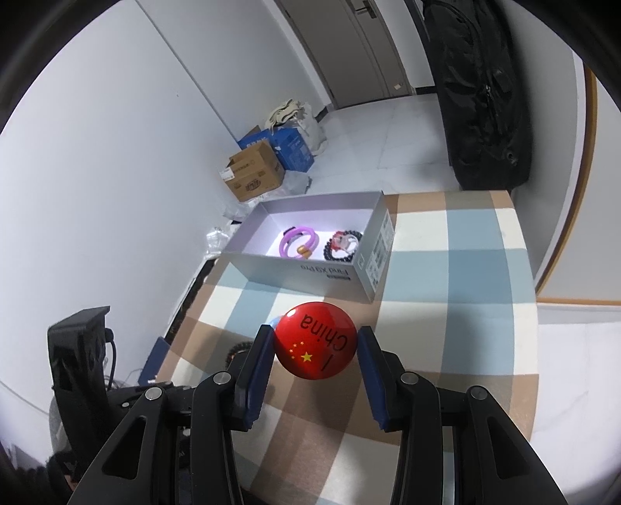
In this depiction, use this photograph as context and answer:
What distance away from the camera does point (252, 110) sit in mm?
1309

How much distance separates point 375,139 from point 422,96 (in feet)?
3.321

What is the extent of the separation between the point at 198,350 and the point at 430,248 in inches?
12.38

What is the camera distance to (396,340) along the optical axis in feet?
0.629

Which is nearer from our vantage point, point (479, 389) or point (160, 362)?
point (479, 389)

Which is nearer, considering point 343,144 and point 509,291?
point 509,291

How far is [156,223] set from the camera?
0.887 m

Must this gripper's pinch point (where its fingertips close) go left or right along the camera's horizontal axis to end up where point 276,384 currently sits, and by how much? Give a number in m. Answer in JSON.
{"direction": "left", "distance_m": 0.041}

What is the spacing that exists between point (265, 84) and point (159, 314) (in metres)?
1.691

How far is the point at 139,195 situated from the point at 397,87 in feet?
7.563

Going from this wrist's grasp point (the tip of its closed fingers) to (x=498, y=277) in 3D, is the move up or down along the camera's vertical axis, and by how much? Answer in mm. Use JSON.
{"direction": "up", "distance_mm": 29}

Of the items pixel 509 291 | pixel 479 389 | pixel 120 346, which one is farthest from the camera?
pixel 120 346

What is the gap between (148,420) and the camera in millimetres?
48

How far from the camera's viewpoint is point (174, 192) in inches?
37.35

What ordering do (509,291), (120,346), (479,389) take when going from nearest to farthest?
(479,389), (509,291), (120,346)

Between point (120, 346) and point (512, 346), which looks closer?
point (512, 346)

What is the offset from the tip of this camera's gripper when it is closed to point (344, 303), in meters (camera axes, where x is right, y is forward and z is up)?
(0.027, 0.110, 0.002)

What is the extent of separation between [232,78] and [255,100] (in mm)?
251

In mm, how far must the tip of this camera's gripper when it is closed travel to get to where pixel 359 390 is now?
87

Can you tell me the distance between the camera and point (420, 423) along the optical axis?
5.2cm

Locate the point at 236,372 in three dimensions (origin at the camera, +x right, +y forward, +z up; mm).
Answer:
(-30, 80, -38)

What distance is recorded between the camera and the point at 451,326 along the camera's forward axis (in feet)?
0.573

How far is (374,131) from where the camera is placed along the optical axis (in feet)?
4.744

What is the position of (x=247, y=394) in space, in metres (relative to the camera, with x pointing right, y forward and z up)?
(-0.022, 0.068, -0.040)

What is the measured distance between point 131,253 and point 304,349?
3.430 ft

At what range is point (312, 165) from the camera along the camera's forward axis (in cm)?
143.9

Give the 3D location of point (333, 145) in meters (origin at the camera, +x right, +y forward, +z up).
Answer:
(0.115, 1.525, 0.872)
